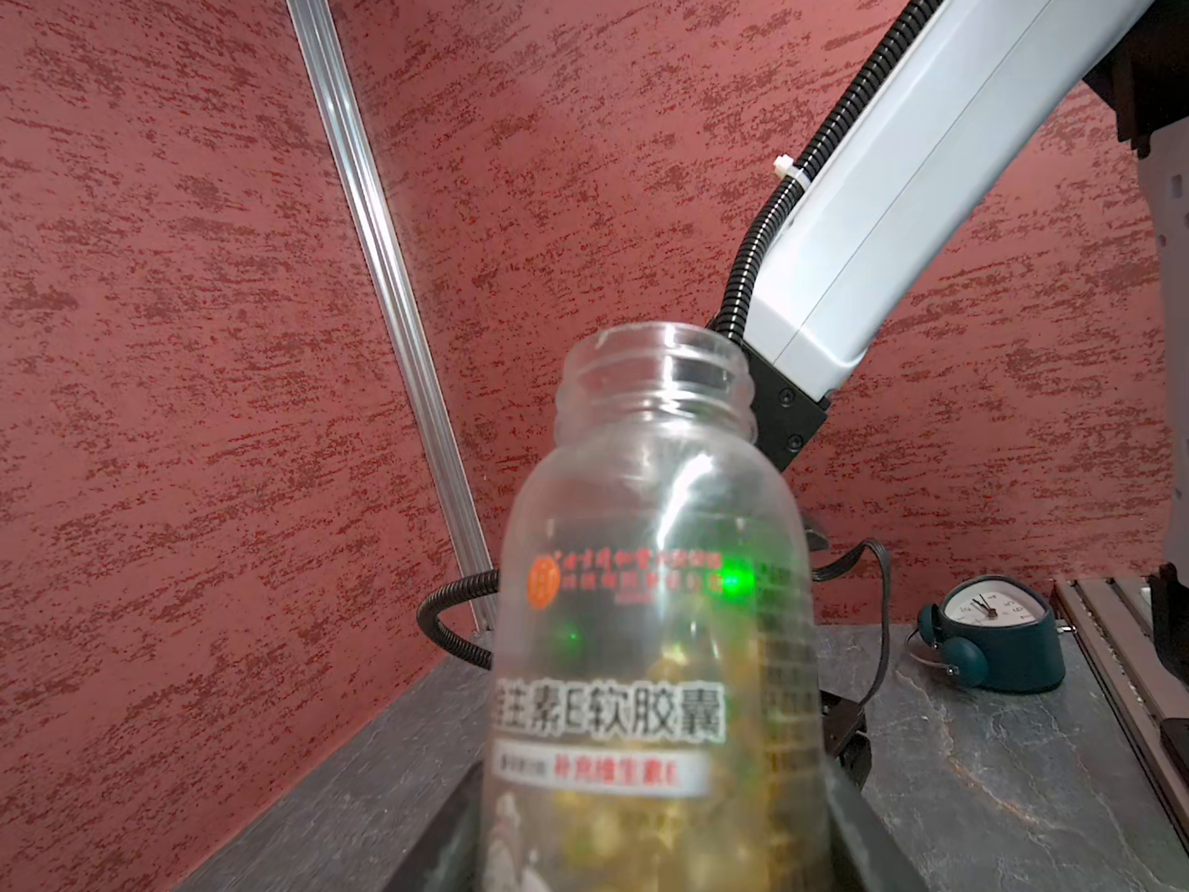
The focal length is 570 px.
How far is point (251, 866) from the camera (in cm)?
47.3
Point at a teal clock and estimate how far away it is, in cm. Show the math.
Location: (988, 630)
Edge pixels: (990, 575), (990, 689)
Span in pixels = 689 − 575 = 114 px
Physical span ≈ 9.4 cm
Distance = focal length × physical span ÷ span in pixels = 570 × 9.4 ÷ 114 = 47.0 cm
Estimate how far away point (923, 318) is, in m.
0.562
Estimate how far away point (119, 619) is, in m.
0.479
